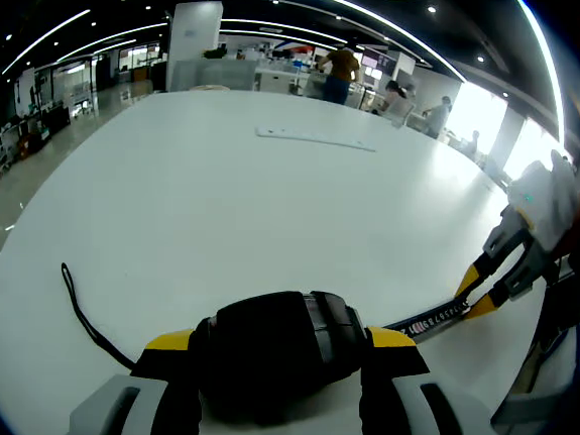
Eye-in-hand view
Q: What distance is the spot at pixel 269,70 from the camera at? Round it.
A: About 258 centimetres.
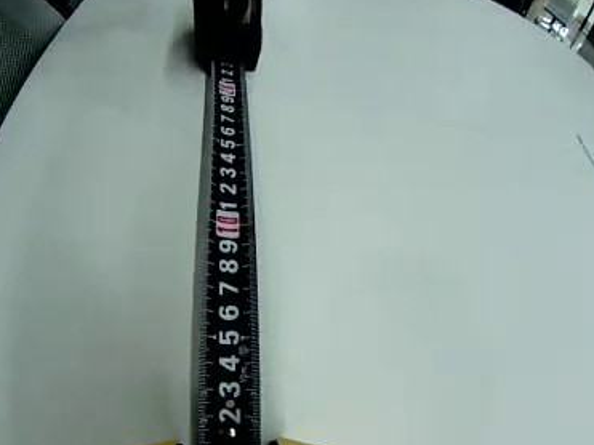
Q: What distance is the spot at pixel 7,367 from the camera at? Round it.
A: About 11 centimetres.
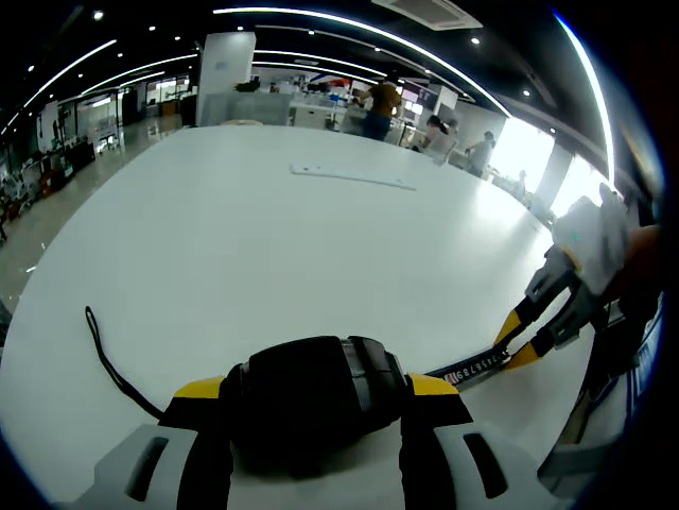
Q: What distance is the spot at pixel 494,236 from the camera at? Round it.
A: About 43 centimetres.
